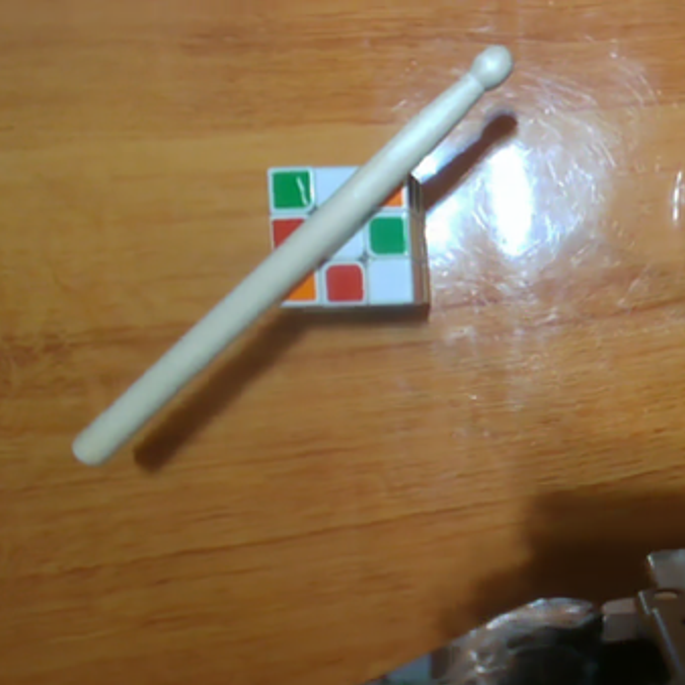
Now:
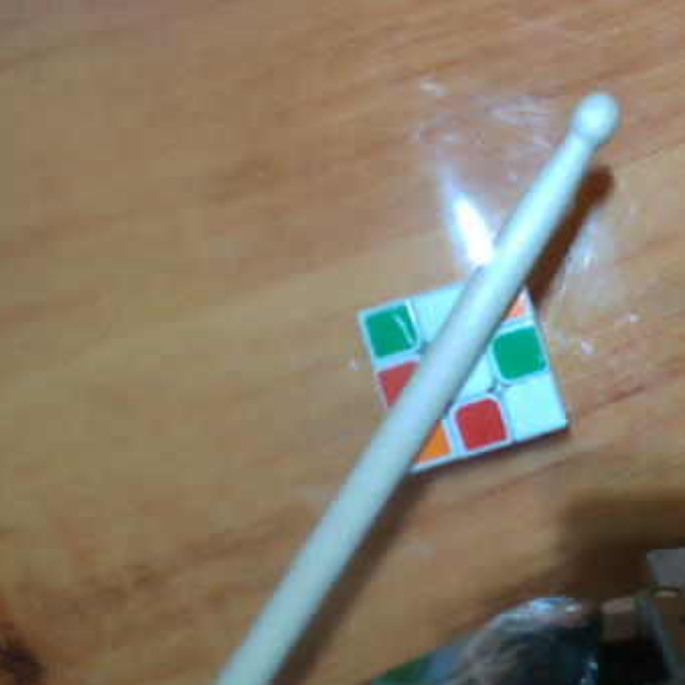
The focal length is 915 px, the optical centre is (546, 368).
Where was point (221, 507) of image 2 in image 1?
[130, 305]
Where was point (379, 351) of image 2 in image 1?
[278, 203]
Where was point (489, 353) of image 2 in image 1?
[365, 229]
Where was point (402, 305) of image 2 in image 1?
[305, 171]
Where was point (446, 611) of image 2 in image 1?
[292, 436]
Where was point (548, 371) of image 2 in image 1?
[408, 257]
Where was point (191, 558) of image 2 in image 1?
[95, 339]
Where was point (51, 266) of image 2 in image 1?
[38, 71]
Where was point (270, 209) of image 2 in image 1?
[229, 72]
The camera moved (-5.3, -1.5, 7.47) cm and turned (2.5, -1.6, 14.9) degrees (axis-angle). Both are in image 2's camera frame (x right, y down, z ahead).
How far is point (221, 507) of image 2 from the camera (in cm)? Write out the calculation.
In image 1: (130, 305)
Lens distortion: small
Without the rotation = (130, 305) rotated by (-2.5, 1.6, -14.9) degrees = (163, 450)
Shift in x = 163 - 221 = -58 px
Pixels from centre = 163 - 546 = -383 px
Depth = (focal length * move right - pixels from centre * move ahead) / shift = (915 * (-5.3) - (-383) * 7.47) / (-58) = (-4849.5 - (-2861.01)) / (-58) = -1988.49 / (-58) = 34.3 cm
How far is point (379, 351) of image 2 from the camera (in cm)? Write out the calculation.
In image 1: (278, 203)
Lens distortion: small
Without the rotation = (278, 203) rotated by (-2.5, 1.6, -14.9) degrees = (279, 315)
Shift in x = 279 - 379 = -100 px
Pixels from centre = 279 - 546 = -267 px
Depth = (focal length * move right - pixels from centre * move ahead) / shift = (915 * (-5.3) - (-267) * 7.47) / (-100) = (-4849.5 - (-1994.49)) / (-100) = -2855.01 / (-100) = 28.6 cm
